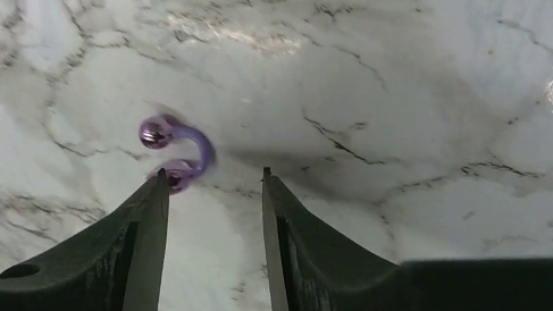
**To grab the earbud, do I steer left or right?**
left

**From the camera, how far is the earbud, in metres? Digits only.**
0.170

